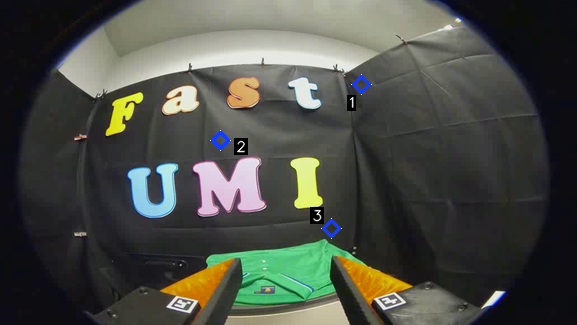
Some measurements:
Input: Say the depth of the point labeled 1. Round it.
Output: 103 cm.
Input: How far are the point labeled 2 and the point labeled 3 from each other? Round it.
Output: 82 cm.
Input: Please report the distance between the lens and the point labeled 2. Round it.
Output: 91 cm.
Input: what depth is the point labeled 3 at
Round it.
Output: 95 cm.
